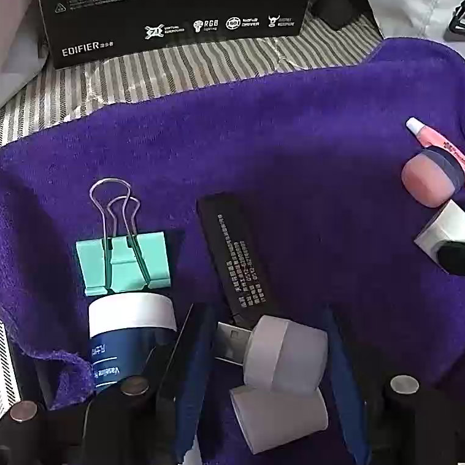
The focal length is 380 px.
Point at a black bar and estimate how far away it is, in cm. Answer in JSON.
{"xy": [240, 257], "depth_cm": 17.1}
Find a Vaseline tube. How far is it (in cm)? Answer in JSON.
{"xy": [127, 332], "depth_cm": 12.4}
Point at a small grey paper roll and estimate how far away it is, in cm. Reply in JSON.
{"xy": [280, 412], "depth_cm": 12.4}
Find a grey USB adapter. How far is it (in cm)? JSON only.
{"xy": [283, 354], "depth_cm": 10.2}
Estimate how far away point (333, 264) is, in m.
0.19
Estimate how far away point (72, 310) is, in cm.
15.0
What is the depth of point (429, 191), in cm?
20.9
